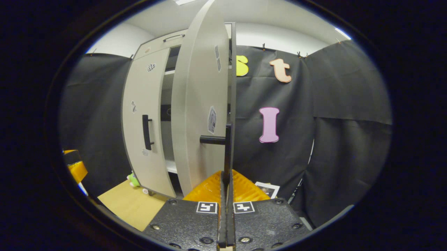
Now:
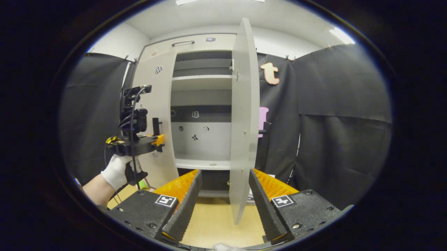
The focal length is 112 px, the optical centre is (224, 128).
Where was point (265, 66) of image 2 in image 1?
[274, 62]
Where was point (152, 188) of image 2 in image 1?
[143, 187]
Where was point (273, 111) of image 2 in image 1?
[285, 112]
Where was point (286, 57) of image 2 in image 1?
[298, 53]
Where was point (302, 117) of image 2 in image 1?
[318, 120]
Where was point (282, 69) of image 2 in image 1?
[294, 66]
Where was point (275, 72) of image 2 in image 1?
[286, 69]
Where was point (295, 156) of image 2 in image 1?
[306, 163]
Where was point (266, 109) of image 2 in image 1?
[276, 110]
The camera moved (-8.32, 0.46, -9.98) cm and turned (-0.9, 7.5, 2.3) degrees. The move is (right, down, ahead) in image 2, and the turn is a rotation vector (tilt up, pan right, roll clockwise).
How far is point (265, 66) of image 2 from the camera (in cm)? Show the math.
Match in image 1: (274, 62)
Lens distortion: too large to triangulate
Depth ~ 92.7 cm
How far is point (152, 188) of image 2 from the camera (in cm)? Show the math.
Match in image 1: (143, 187)
Lens distortion: too large to triangulate
Depth ~ 50.0 cm
